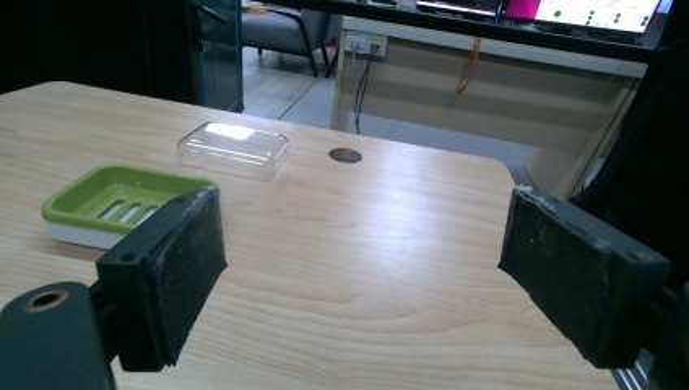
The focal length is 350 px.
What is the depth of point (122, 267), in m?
0.06
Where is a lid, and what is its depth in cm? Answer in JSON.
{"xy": [234, 148], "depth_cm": 44.5}
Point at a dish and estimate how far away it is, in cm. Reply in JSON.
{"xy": [104, 199], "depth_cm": 34.6}
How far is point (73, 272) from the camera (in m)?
0.28
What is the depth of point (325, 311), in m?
0.28
